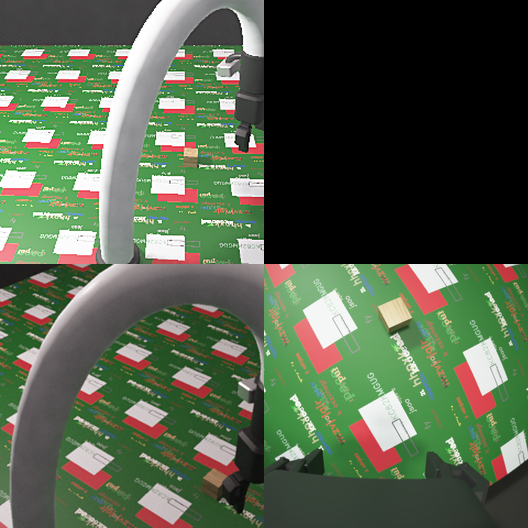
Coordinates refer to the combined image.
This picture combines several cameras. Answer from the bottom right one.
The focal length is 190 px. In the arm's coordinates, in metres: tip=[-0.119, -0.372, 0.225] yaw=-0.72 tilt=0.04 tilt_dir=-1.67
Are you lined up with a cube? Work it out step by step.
Cube: at (394, 315)
Spot straight below the gripper: (378, 419)
Gap right in the picture: about 0.020 m
Gap up in the picture: about 0.155 m
Picture right, in the arm's axes = (cos(yaw), sin(yaw)) = (cos(-0.72), sin(-0.72)) = (0.752, -0.659)
Picture up, in the arm's axes = (-sin(yaw), cos(yaw)) = (0.659, 0.752)
Move = gap right * picture right + gap up * picture up = 0.020 * (0.752, -0.659) + 0.155 * (0.659, 0.752) = (0.117, 0.103) m
Target = tip + move = (-0.119, -0.372) + (0.117, 0.103) = (-0.002, -0.269) m
Length of the move = sqrt(0.117^2 + 0.103^2) = 0.156 m
Lined up (within 0.02 m)? 0.156 >= 0.02, so no
